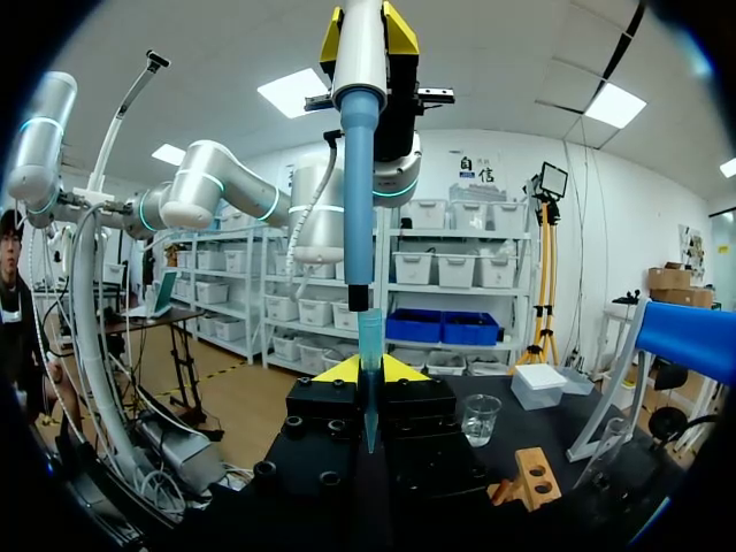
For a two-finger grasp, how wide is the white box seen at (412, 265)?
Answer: 24.5 cm.
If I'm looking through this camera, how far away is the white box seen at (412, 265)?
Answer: 174.9 cm.
